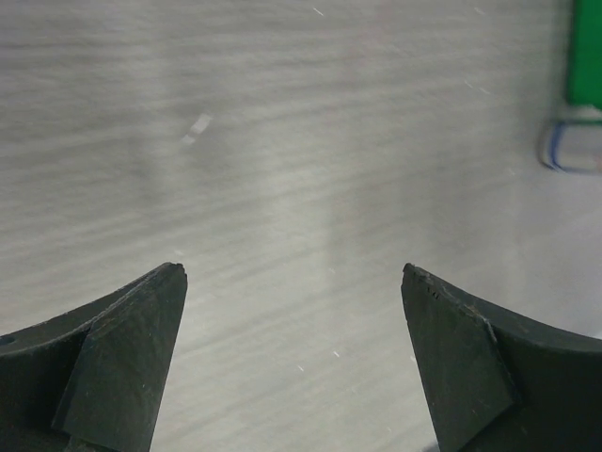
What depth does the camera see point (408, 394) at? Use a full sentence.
Seen from the camera, point (408, 394) lies at a depth of 37.4 cm.
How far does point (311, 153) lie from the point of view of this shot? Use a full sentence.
The distance between the lens and point (311, 153) is 26.5 cm.
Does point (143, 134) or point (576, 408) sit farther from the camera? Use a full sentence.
Of point (143, 134) and point (576, 408), the one sitting further away is point (143, 134).
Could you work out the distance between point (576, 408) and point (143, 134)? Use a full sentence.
Between point (576, 408) and point (143, 134), the distance is 22.2 cm.
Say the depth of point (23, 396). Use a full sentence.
The range from the camera to point (23, 396) is 6.2 cm.
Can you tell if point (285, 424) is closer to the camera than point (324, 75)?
no
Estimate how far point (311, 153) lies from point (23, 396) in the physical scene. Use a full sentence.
Measured in 3D, the distance from point (23, 396) to point (311, 153) is 22.6 cm.
